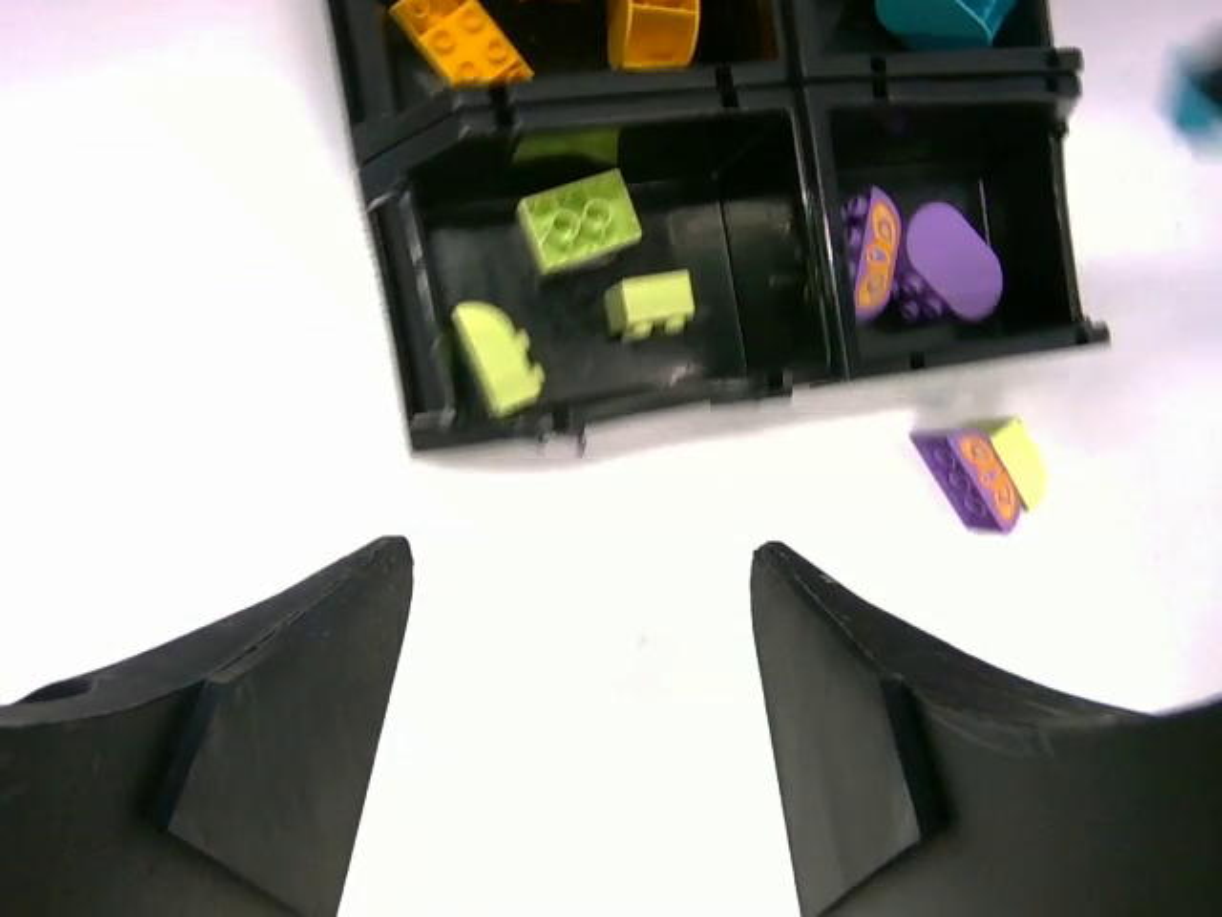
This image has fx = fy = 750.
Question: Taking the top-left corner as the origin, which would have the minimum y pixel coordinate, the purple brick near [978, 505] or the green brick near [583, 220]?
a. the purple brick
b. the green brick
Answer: b

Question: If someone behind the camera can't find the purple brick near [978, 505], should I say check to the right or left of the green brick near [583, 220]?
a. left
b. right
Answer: b

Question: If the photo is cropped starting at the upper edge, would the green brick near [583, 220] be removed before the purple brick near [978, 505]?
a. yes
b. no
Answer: a

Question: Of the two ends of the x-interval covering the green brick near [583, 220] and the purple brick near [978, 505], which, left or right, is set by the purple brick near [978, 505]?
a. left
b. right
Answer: b

